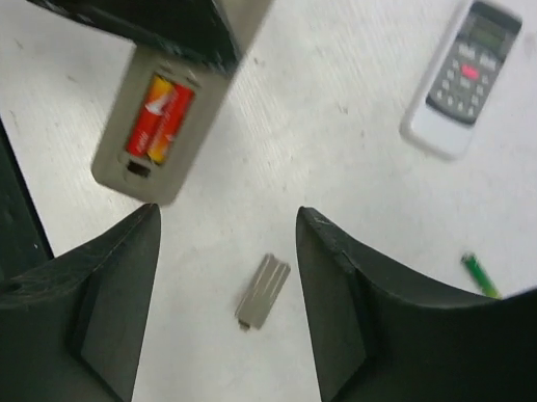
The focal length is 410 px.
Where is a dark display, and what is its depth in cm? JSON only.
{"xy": [488, 33], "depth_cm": 33.0}
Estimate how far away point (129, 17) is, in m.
0.166
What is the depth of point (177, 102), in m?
0.193
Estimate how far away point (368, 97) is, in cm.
34.2
